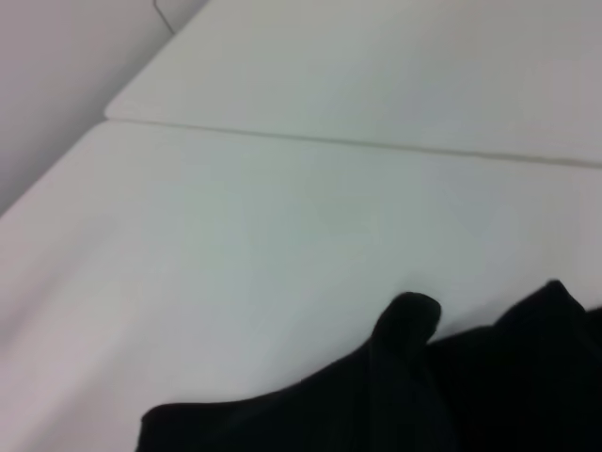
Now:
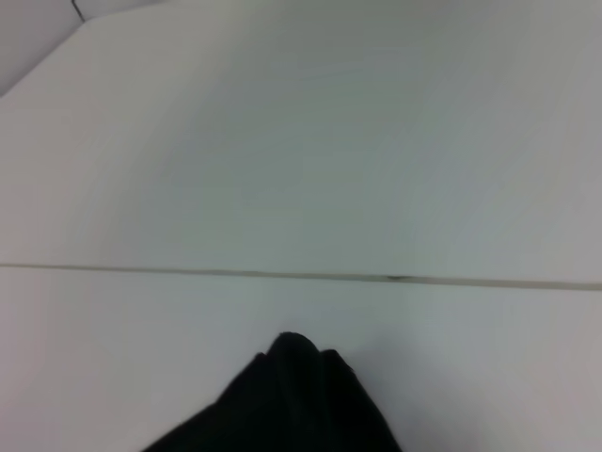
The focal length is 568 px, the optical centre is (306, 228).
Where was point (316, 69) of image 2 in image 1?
out of view
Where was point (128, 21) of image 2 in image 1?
out of view
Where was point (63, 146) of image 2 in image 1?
[316, 19]
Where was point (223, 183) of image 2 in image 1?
[514, 58]
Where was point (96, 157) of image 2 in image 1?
[353, 30]
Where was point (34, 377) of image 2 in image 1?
[313, 246]
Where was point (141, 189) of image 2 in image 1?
[410, 65]
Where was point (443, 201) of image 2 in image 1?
out of view
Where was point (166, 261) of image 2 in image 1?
[450, 143]
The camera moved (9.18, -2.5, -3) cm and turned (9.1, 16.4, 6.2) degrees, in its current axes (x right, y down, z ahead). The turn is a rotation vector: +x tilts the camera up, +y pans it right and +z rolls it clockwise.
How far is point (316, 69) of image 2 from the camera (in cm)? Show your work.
Match in image 1: out of view, so can't triangulate
Estimated depth ≈ 63.0 cm
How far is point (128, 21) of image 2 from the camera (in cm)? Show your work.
Match in image 1: out of view, so can't triangulate
Estimated depth ≈ 96.0 cm
